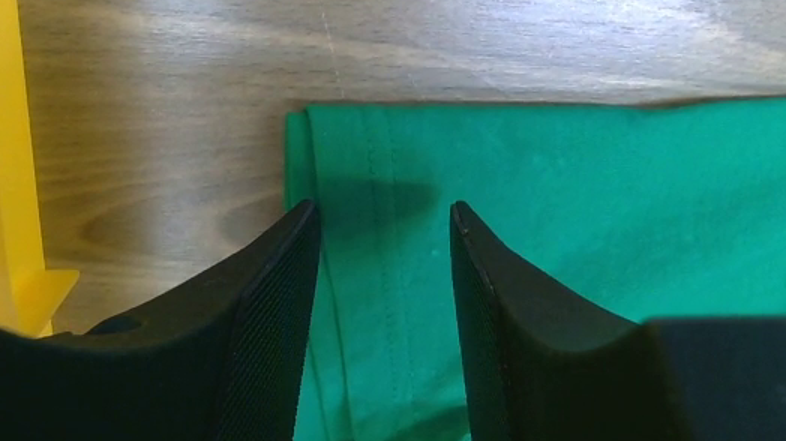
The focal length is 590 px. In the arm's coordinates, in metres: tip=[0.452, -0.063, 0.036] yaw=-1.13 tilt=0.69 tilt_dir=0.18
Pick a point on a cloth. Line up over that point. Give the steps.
Cloth: pixel (737, 207)
Spot straight below the gripper: (373, 187)
Gap right in the picture ≈ 0.118 m
Gap up in the picture ≈ -0.015 m
Picture right, in the arm's axes = (cos(yaw), sin(yaw)) = (cos(-1.13), sin(-1.13)) = (0.427, -0.904)
Picture up, in the arm's axes = (-sin(yaw), cos(yaw)) = (0.904, 0.427)
Move = gap right × picture right + gap up × picture up = 0.118 × (0.427, -0.904) + (-0.015) × (0.904, 0.427) = (0.037, -0.113) m
New position = tip + move = (0.452, -0.063) + (0.037, -0.113) = (0.489, -0.176) m
Distance to move = √(0.037² + (-0.113)²) = 0.119 m
Lined up already (within 0.02 m)? 0.119 ≥ 0.02, so no
